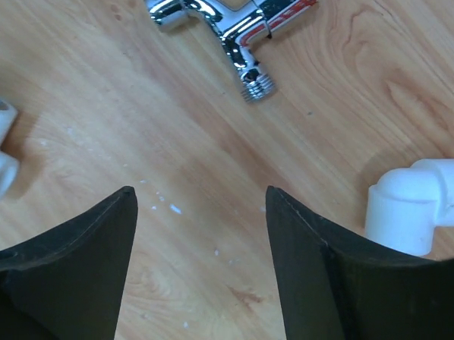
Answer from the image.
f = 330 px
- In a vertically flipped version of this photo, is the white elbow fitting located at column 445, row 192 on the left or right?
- Right.
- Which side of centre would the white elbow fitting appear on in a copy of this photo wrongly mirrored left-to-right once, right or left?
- Left.
